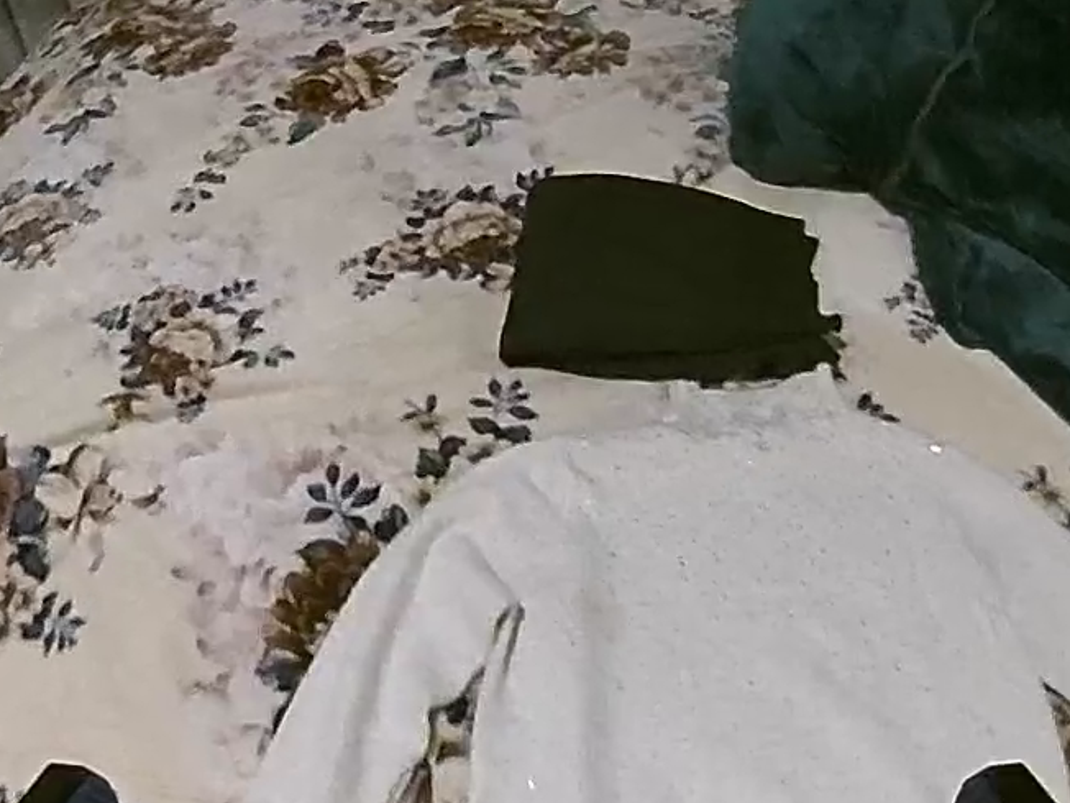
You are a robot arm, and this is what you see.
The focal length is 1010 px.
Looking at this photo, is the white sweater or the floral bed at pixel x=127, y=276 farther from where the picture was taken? The floral bed
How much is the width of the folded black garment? 28.6 cm
